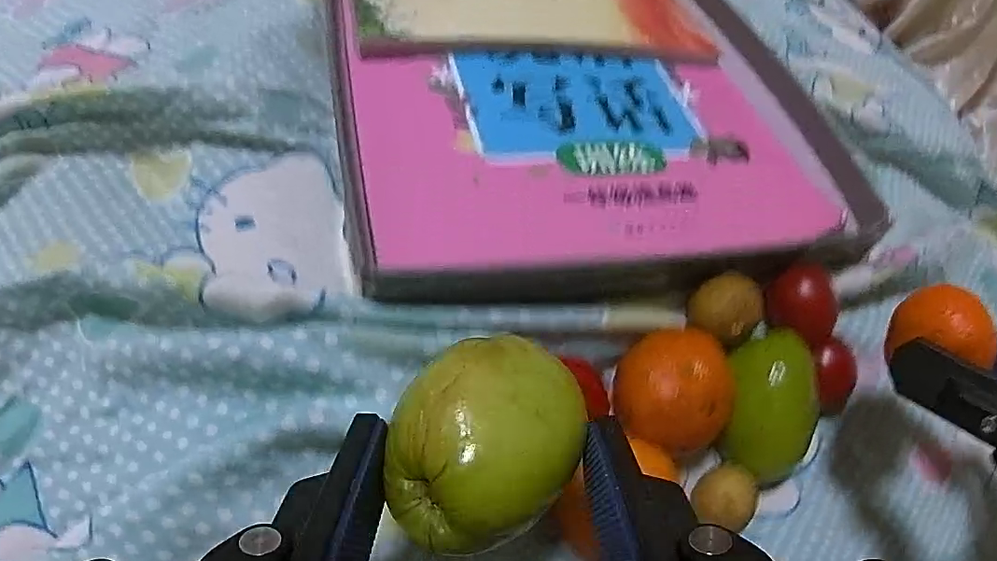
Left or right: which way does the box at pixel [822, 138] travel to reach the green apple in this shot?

Left.

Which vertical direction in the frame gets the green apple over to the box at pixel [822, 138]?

Up.

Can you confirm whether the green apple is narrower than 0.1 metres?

Yes.

